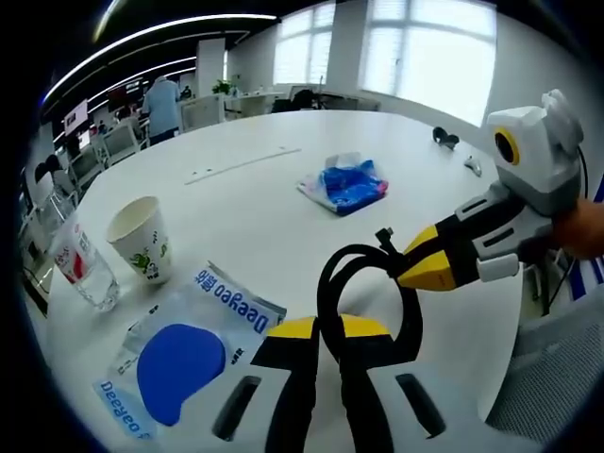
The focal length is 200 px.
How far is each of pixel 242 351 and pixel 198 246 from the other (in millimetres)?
149

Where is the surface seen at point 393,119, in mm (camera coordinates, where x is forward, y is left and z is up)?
(1163, -494, 786)

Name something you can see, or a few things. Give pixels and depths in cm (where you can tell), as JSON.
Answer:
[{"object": "blue tissue pack", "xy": [345, 184], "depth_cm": 31.7}, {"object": "white table", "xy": [256, 202], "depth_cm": 29.5}, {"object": "water bottle", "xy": [80, 269]}, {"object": "standing person", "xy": [161, 94]}, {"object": "white-and-blue Deegeo pack", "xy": [179, 354], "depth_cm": 11.3}, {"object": "coiled black cable", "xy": [363, 293]}]

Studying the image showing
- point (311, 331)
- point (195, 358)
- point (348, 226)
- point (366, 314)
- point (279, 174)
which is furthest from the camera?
point (279, 174)

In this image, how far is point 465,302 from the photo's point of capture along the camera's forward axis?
0.609 ft

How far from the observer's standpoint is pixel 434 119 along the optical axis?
171.6 centimetres

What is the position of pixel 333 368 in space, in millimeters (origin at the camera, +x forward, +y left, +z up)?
(136, -10, -111)

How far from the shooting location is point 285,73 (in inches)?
119.55

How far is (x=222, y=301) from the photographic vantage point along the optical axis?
155 mm

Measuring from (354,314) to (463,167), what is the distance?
72.6 centimetres

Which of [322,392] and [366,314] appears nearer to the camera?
[322,392]

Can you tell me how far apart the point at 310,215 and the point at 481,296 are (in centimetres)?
26.7

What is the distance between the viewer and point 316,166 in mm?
405

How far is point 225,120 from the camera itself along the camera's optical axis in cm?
169.6

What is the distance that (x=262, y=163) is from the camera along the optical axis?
40.4 centimetres

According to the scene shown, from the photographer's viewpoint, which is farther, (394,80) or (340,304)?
(394,80)

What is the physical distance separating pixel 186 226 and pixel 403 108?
100.04 inches

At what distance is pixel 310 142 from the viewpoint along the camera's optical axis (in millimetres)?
539
